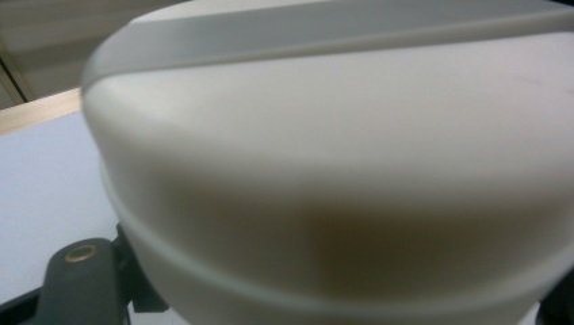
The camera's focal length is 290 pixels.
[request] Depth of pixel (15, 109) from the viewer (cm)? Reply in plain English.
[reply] It's about 32 centimetres away.
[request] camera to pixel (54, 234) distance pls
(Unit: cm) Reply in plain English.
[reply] Maybe 17 centimetres.
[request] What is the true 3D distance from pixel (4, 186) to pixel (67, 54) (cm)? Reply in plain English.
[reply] Estimated: 129 centimetres.
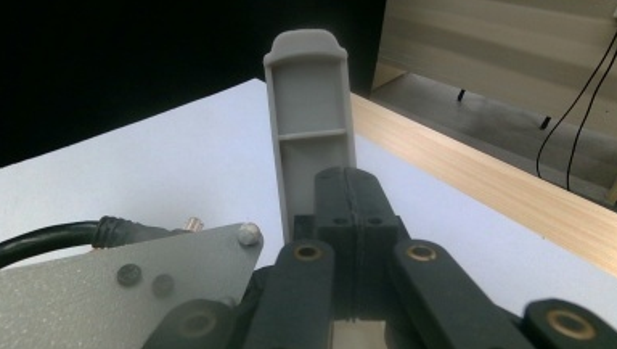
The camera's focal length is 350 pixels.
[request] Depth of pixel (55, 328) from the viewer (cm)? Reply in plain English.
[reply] It's about 6 centimetres away.
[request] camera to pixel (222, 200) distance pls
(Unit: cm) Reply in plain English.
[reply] Maybe 31 centimetres.
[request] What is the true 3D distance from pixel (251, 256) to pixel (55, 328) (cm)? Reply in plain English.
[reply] Estimated: 4 centimetres.
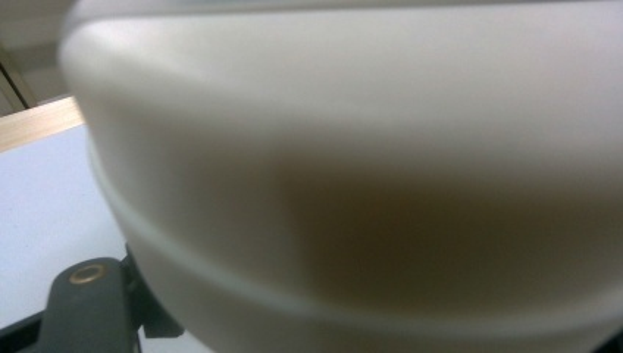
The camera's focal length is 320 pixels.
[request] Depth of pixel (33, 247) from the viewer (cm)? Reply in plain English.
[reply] It's about 15 centimetres away.
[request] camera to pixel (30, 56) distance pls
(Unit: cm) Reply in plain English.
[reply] Maybe 104 centimetres.
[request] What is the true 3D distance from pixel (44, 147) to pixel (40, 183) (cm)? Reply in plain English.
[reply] Estimated: 4 centimetres.
